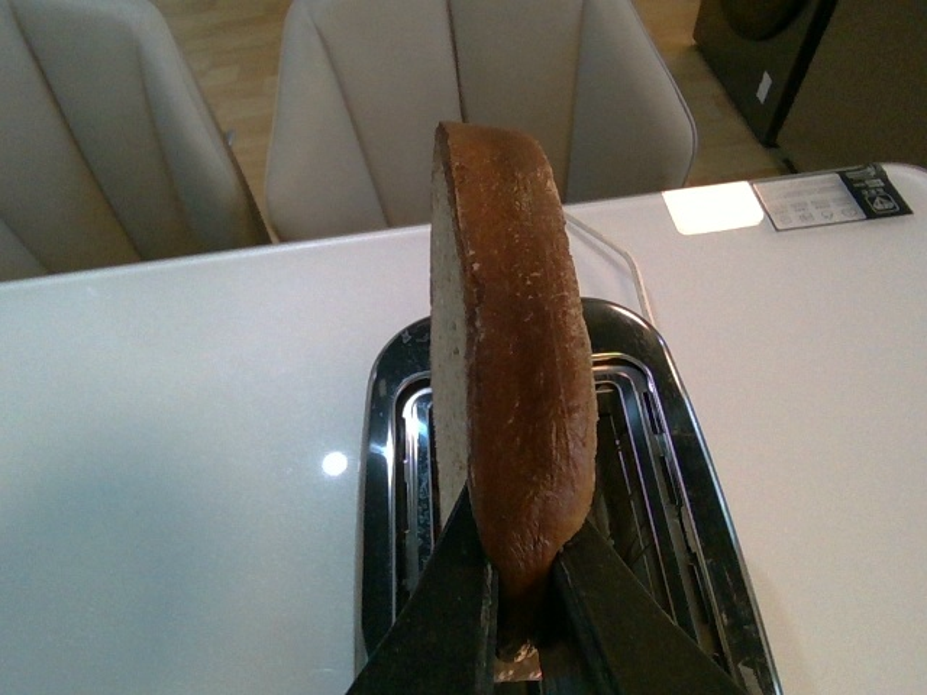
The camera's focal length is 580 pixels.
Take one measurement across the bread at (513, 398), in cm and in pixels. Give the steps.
Physical size ≈ 8.4 cm
Edges: (501, 131), (525, 637)
Size in the image = √((525 − 501)² + (637 − 131)²) = 507 px
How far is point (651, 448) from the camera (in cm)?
24.9
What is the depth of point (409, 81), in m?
0.66
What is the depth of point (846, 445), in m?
0.44
